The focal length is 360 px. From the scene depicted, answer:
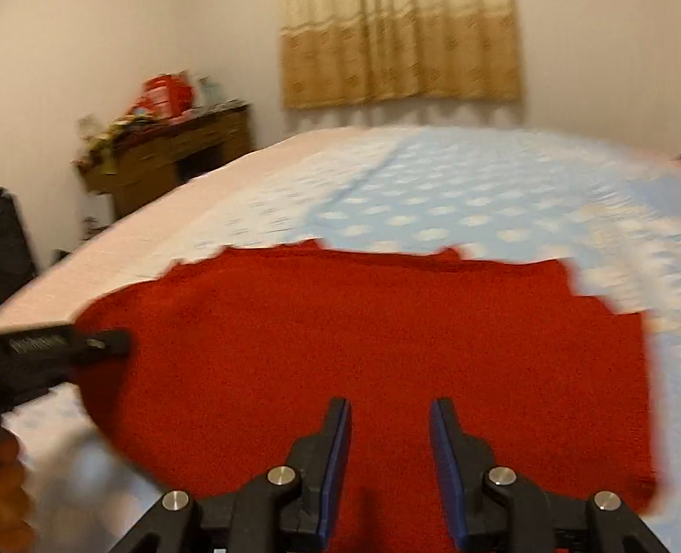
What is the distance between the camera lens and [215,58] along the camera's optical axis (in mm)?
2282

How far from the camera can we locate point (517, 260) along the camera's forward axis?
0.309 m

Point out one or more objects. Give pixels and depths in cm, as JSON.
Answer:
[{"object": "red fleece garment", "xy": [360, 334], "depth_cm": 22.7}]

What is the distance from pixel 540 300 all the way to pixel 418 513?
178 millimetres

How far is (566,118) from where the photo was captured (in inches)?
64.86

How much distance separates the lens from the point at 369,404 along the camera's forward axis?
17.7 centimetres

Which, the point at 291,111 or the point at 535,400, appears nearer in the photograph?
the point at 535,400

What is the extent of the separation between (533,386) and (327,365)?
119 mm

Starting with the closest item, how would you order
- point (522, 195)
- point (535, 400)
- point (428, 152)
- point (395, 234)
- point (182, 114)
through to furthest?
point (535, 400) < point (395, 234) < point (522, 195) < point (428, 152) < point (182, 114)

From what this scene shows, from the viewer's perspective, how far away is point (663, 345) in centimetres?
17.7

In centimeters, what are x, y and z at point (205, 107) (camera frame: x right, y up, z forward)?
(-100.7, 123.8, 225.1)

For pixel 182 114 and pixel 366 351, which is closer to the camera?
pixel 366 351

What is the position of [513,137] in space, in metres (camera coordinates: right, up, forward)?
(0.518, 0.452, 0.955)

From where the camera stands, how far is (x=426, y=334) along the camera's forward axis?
0.716ft

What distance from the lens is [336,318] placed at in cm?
24.6

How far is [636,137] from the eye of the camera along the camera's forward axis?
1.468 m

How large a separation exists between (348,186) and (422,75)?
1695 mm

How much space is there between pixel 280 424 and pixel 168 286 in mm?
213
